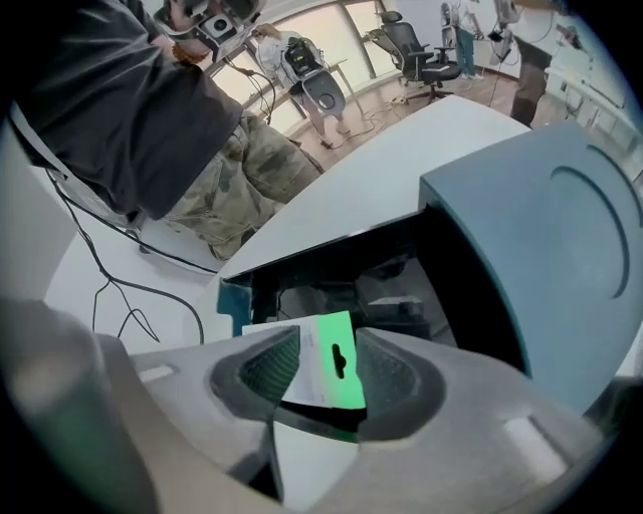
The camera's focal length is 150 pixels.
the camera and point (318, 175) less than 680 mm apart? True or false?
True.
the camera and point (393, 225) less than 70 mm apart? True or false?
False.
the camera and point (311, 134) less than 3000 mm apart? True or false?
True.
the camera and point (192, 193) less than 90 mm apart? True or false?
False.
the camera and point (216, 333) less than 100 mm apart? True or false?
False.
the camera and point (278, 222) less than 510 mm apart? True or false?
True.
